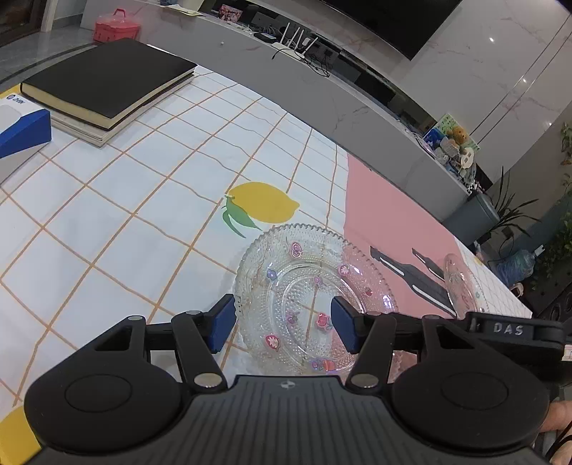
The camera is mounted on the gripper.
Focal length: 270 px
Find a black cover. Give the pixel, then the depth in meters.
x=107, y=82, 0.199 m
